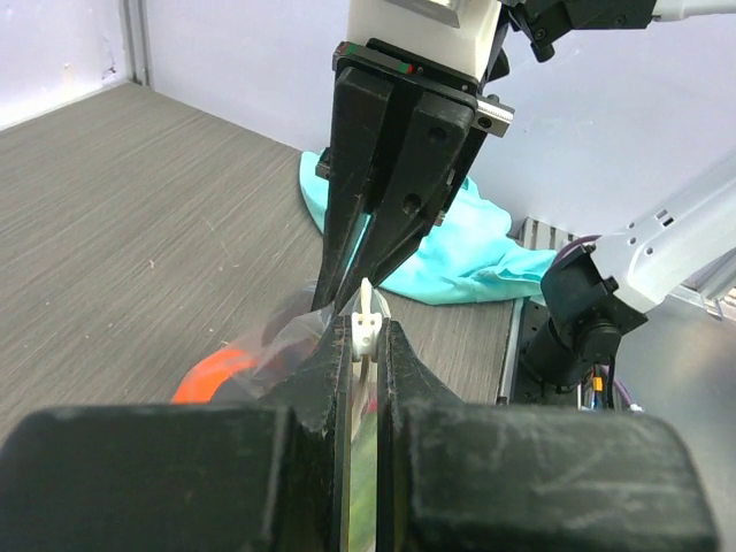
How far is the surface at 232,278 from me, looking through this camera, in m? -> 0.500
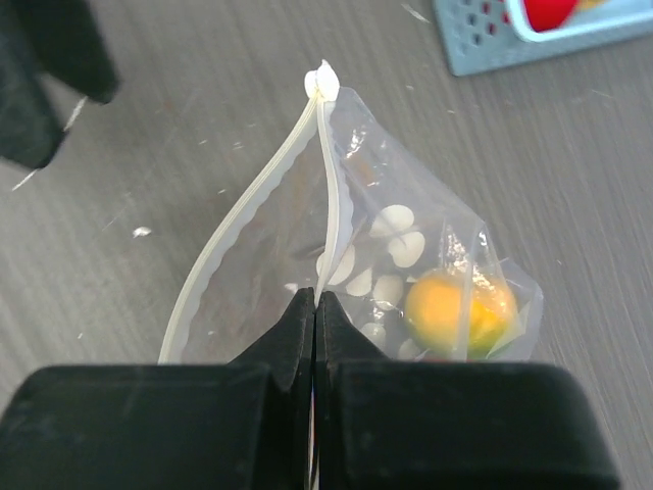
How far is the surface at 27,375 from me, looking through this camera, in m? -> 0.232
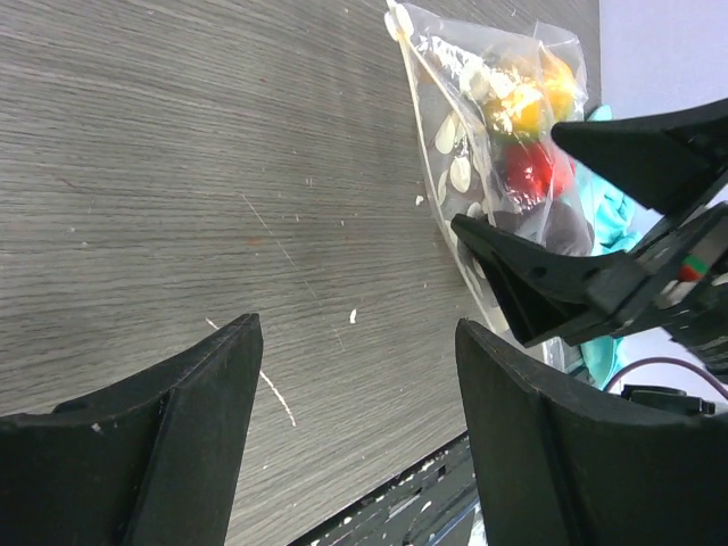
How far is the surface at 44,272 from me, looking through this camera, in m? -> 0.157
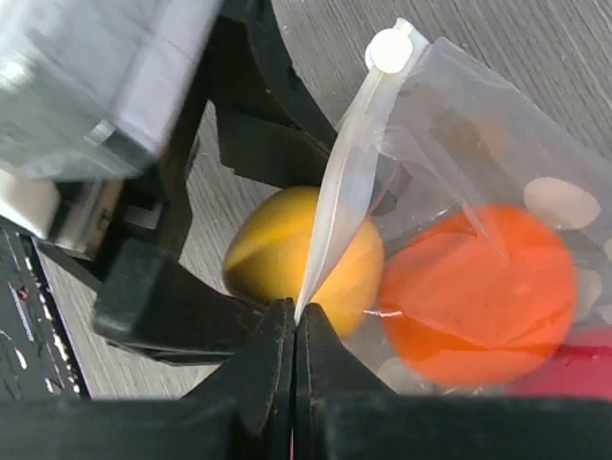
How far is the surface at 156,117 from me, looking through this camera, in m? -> 0.080
